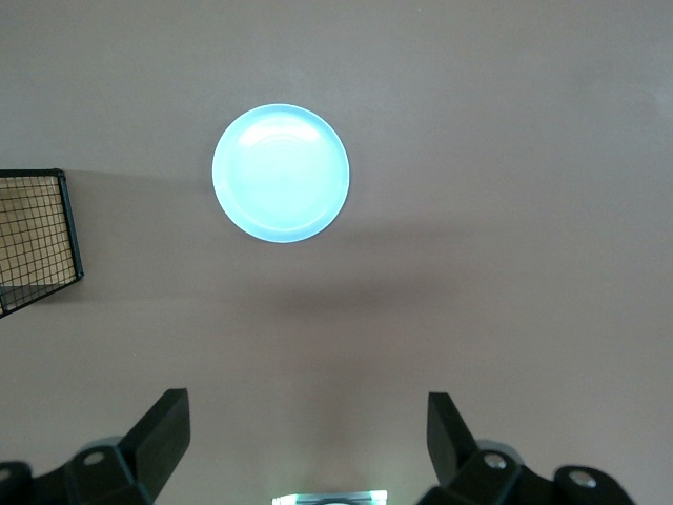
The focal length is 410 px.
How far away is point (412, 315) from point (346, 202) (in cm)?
19.9

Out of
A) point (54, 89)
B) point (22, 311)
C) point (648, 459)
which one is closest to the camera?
point (54, 89)

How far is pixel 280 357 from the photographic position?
62.9 cm

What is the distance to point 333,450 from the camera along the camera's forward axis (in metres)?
0.67

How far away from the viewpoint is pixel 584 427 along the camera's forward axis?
677 millimetres

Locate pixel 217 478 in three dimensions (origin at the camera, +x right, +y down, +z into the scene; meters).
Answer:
(-0.204, 0.375, 0.675)

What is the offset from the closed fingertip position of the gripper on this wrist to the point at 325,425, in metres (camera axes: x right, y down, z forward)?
(-0.011, 0.219, 0.495)

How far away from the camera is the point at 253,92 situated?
54.4cm

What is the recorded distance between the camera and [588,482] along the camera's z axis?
3.67 inches

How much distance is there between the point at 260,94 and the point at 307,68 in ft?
0.23

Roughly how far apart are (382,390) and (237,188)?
0.38 m

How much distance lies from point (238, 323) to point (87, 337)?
0.753 feet

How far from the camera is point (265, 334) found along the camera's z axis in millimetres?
620

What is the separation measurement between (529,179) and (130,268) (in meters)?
0.59

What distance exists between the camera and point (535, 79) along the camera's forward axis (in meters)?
0.55

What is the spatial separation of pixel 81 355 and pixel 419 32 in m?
0.68

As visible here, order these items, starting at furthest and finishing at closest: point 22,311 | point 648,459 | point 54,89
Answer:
point 648,459 > point 22,311 > point 54,89

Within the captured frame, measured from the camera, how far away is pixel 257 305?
0.61 metres

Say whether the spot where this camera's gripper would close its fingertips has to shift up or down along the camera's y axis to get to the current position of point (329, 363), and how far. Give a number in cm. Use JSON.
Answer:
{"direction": "down", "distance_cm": 11.1}

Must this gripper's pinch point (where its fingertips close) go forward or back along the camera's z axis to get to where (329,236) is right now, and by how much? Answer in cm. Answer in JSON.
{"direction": "forward", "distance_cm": 42.7}

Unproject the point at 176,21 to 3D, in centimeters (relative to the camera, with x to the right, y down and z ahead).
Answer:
(-21.1, -30.1, 52.1)

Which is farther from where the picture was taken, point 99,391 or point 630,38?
point 99,391

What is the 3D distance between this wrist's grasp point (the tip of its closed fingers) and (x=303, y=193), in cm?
43.7

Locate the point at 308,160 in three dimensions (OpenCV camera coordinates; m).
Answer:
(-0.042, -0.130, 0.563)

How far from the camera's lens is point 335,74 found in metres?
0.54

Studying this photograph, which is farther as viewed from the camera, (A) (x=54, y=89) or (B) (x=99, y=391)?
(B) (x=99, y=391)
